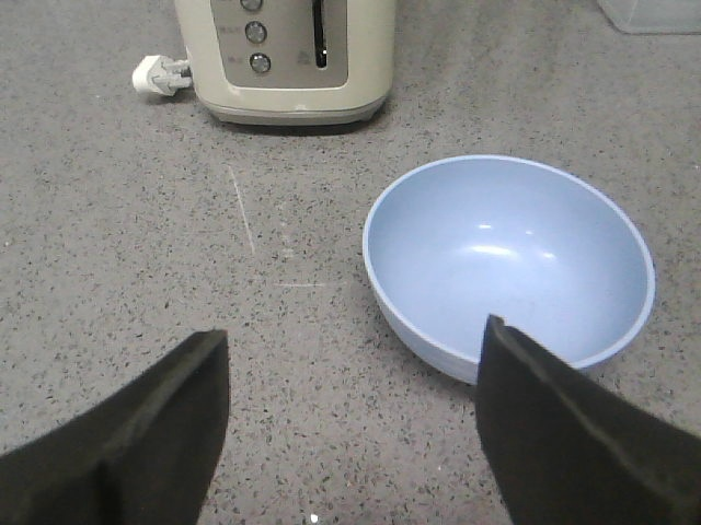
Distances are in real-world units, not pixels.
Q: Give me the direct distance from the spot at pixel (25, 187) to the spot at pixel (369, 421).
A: Roughly 28.4 cm.
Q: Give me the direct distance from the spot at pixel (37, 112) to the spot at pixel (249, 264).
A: Roughly 24.4 cm.
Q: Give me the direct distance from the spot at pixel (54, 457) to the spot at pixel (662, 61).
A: Roughly 53.9 cm.
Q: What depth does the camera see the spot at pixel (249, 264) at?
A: Roughly 32.1 cm from the viewpoint.
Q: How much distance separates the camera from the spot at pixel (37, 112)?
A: About 42.9 cm.
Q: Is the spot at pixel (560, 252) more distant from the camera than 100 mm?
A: yes
